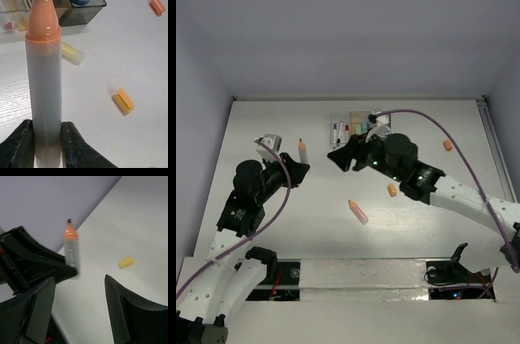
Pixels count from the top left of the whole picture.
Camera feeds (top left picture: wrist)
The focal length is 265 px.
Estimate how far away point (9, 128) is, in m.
0.381
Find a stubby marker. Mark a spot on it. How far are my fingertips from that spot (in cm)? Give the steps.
Where the fingertips would meet: pixel (48, 125), depth ≈ 14.9 cm
Stubby marker: pixel (45, 85), depth ≈ 12.0 cm
Ahead = object depth - fingertip depth = 12.0 - 14.9 = -2.9 cm
Right of the fingertips ≈ 0.0 cm
Down from the fingertips ≈ -2.1 cm
Total distance = sqrt(ahead^2 + right^2 + down^2) = sqrt((-2.9)^2 + 0.0^2 + (-2.1)^2) = 3.6 cm
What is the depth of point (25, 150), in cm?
9.8
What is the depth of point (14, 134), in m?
0.116
